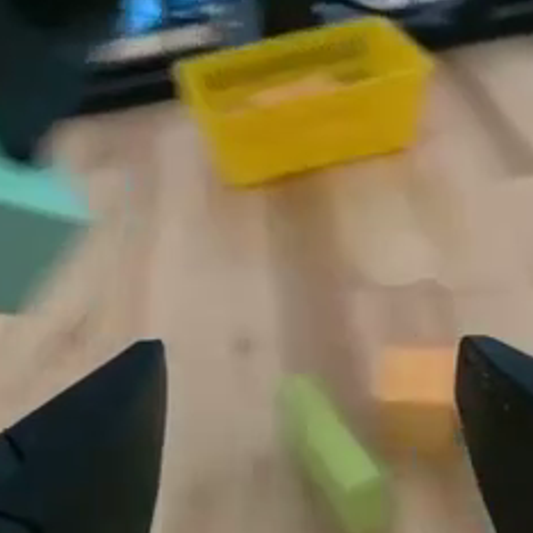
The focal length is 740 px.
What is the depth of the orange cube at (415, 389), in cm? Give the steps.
Physical size ≈ 4.1 cm
Edges: (413, 346), (419, 453)
Size in pixels = √((419 - 413)² + (453 - 346)²) = 107 px
Depth = focal length · physical size / size in pixels = 740 · 4.1 / 107 = 28.4 cm
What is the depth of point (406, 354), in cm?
29.0
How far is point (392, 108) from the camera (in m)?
0.462
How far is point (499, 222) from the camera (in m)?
0.402
